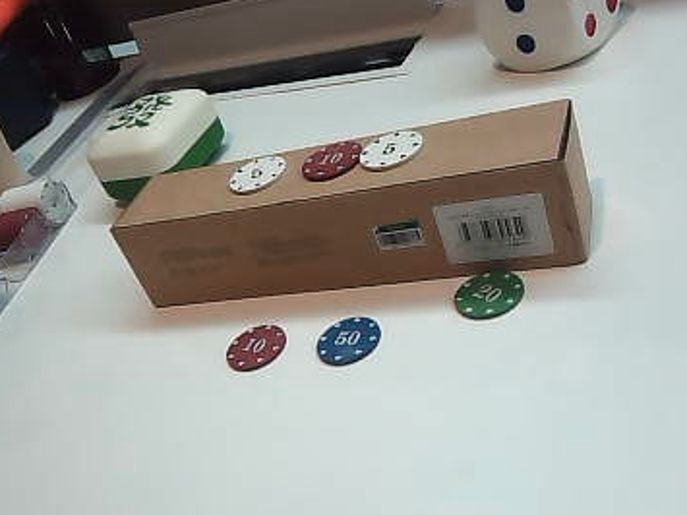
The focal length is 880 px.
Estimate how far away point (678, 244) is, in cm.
46.1
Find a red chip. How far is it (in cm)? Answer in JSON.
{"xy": [333, 159], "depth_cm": 52.7}
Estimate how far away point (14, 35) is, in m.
0.985
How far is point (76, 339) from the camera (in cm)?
61.5
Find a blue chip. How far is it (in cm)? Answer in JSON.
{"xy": [347, 341], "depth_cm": 49.9}
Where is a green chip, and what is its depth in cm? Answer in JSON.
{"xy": [488, 295], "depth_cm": 48.4}
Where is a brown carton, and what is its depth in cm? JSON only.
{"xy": [492, 192], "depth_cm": 46.6}
